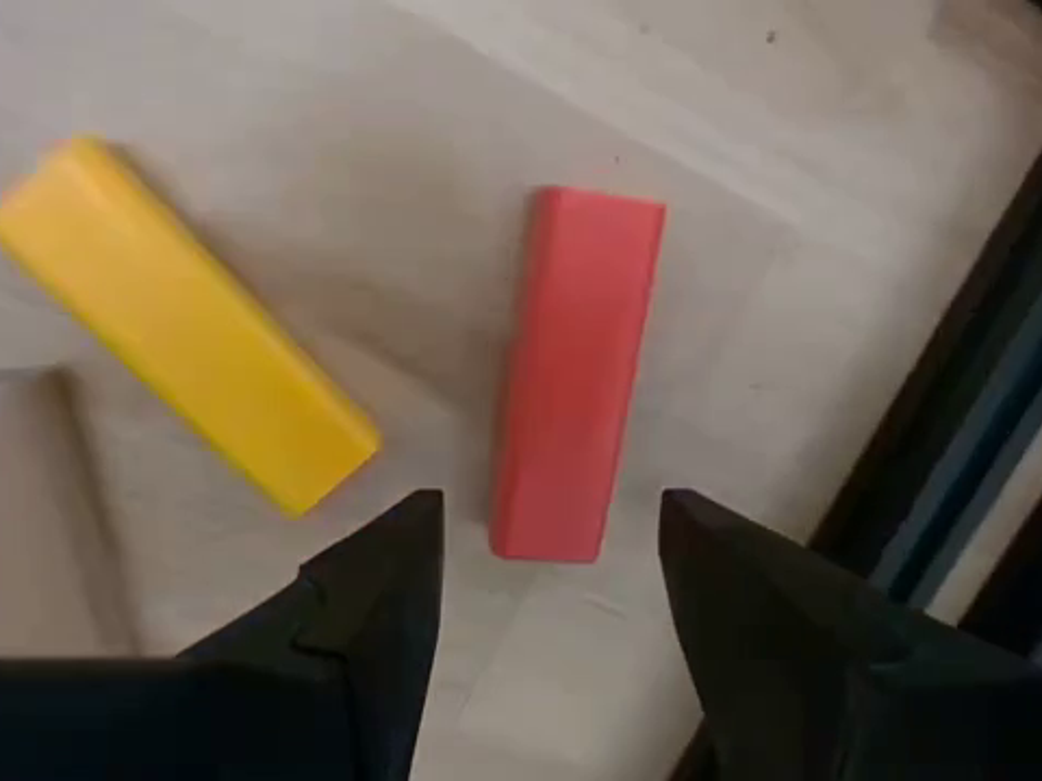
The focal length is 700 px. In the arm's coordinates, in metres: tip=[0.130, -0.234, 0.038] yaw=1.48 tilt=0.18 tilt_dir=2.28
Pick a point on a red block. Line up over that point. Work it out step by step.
Red block: at (578, 372)
Spot straight below the gripper: (526, 448)
Error right in the picture ≈ 0.011 m
Error up in the picture ≈ 0.016 m
Picture right, in the arm's axes = (cos(yaw), sin(yaw)) = (cos(1.48), sin(1.48)) = (0.091, 0.996)
Picture up, in the arm's axes = (-sin(yaw), cos(yaw)) = (-0.996, 0.091)
Move = error right × picture right + error up × picture up = 0.011 × (0.091, 0.996) + 0.016 × (-0.996, 0.091) = (-0.015, 0.012) m
Goal = tip + move = (0.130, -0.234) + (-0.015, 0.012) = (0.115, -0.222) m
Distance to move = √((-0.015)² + 0.012²) = 0.019 m
Lined up already (within 0.02 m)? 0.019 < 0.02, so yes
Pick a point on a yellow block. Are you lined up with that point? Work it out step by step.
Yellow block: at (183, 322)
Spot straight below the gripper: (526, 448)
Error right in the picture ≈ -0.064 m
Error up in the picture ≈ 0.026 m
Picture right, in the arm's axes = (cos(yaw), sin(yaw)) = (cos(1.48), sin(1.48)) = (0.091, 0.996)
Picture up, in the arm's axes = (-sin(yaw), cos(yaw)) = (-0.996, 0.091)
Move = error right × picture right + error up × picture up = -0.064 × (0.091, 0.996) + 0.026 × (-0.996, 0.091) = (-0.032, -0.061) m
Goal = tip + move = (0.130, -0.234) + (-0.032, -0.061) = (0.098, -0.295) m
Distance to move = √((-0.032)² + (-0.061)²) = 0.069 m
Lined up (within 0.02 m)? 0.069 ≥ 0.02, so no
